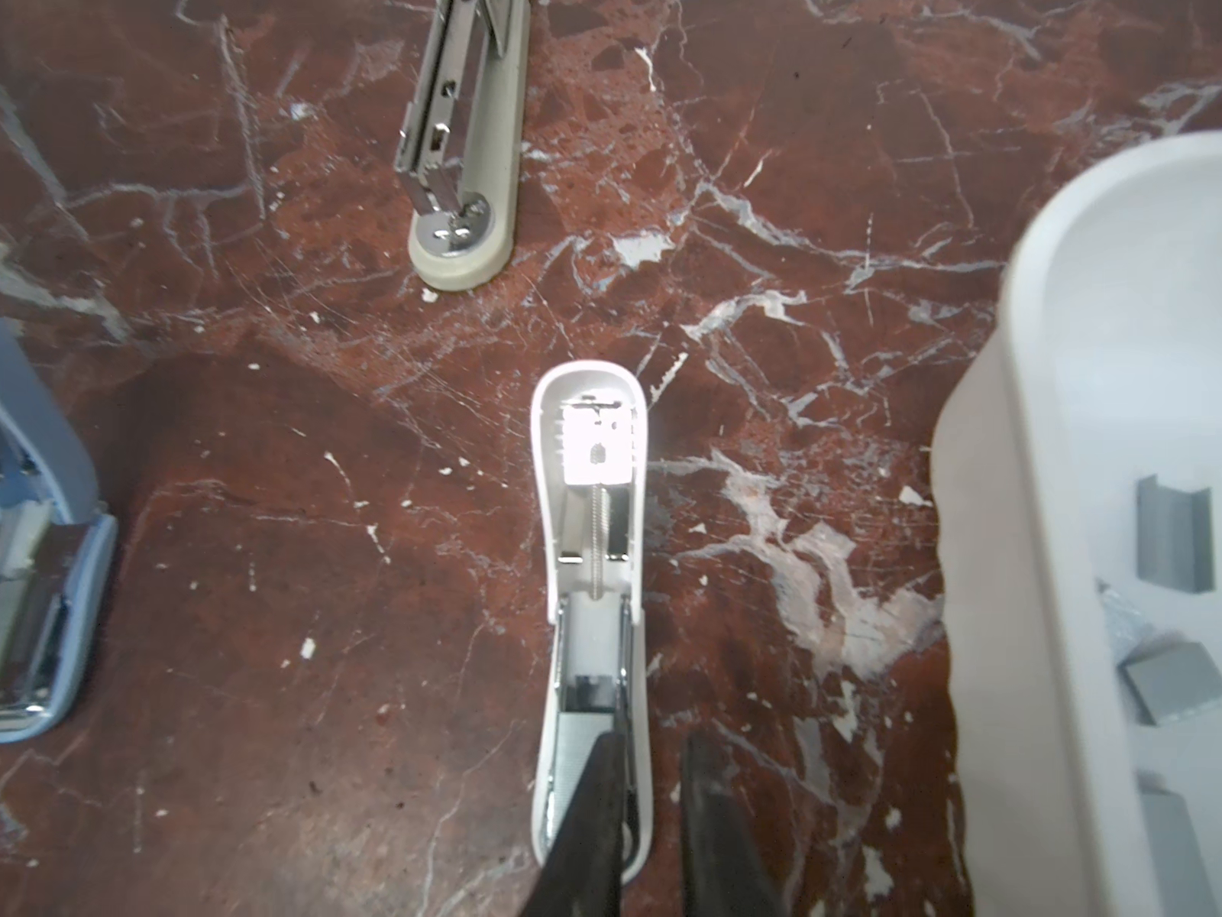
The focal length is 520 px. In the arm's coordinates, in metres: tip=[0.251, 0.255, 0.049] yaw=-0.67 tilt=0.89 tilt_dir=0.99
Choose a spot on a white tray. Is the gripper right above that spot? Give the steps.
White tray: at (1040, 477)
Going straight down, the gripper lands at: (655, 743)
Offset right in the image ≈ 0.066 m
Offset up in the image ≈ 0.038 m
Image right, in the arm's axes = (cos(yaw), sin(yaw)) = (cos(-0.67), sin(-0.67)) = (0.784, -0.621)
Image up, in the arm's axes = (-sin(yaw), cos(yaw)) = (0.621, 0.784)
Move = offset right × image right + offset up × image up = 0.066 × (0.784, -0.621) + 0.038 × (0.621, 0.784) = (0.075, -0.011) m
New position = tip + move = (0.251, 0.255) + (0.075, -0.011) = (0.326, 0.244) m
Length of the move = √(0.075² + (-0.011)²) = 0.076 m
Lined up (within 0.02 m)? 0.076 ≥ 0.02, so no
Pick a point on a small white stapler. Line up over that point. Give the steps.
Small white stapler: at (593, 555)
Going straight down, the gripper lands at: (655, 743)
Offset right in the image ≈ -0.012 m
Offset up in the image ≈ 0.040 m
Image right, in the arm's axes = (cos(yaw), sin(yaw)) = (cos(-0.67), sin(-0.67)) = (0.784, -0.621)
Image up, in the arm's axes = (-sin(yaw), cos(yaw)) = (0.621, 0.784)
Move = offset right × image right + offset up × image up = -0.012 × (0.784, -0.621) + 0.040 × (0.621, 0.784) = (0.015, 0.039) m
New position = tip + move = (0.251, 0.255) + (0.015, 0.039) = (0.266, 0.294) m
Length of the move = √(0.015² + 0.039²) = 0.042 m
Lined up to begin with (within 0.02 m)? 0.042 ≥ 0.02, so no
